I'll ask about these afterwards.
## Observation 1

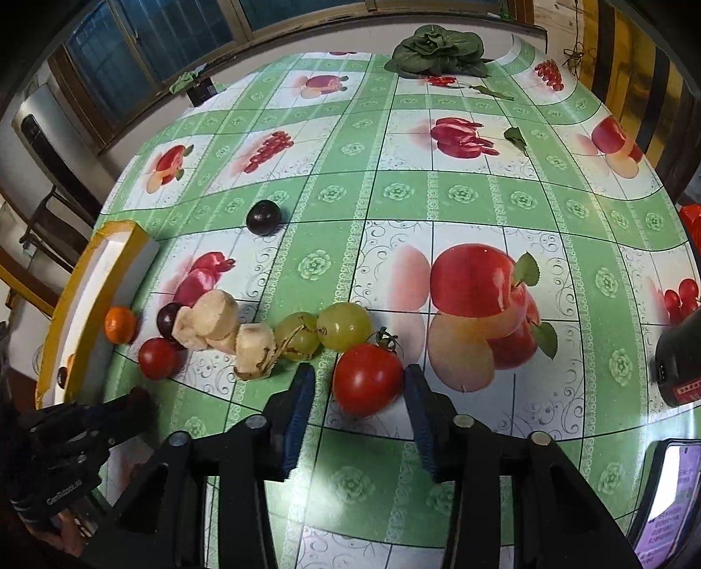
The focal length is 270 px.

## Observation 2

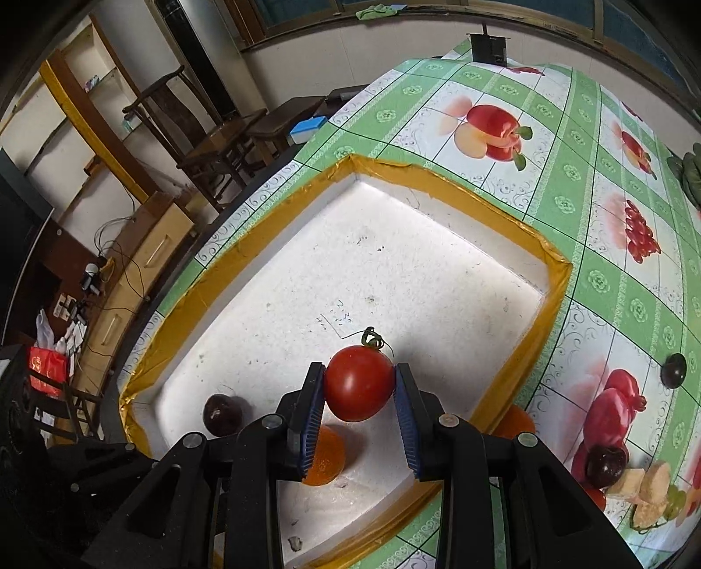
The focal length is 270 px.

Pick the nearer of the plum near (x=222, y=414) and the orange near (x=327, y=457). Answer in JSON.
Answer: {"estimate": "orange"}
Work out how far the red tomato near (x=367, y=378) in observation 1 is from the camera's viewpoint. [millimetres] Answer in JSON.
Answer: {"estimate_mm": 105}
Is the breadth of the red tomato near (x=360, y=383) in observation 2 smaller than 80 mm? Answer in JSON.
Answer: {"estimate": true}
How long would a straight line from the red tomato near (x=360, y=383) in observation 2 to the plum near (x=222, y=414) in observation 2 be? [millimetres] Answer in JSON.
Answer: {"estimate_mm": 105}
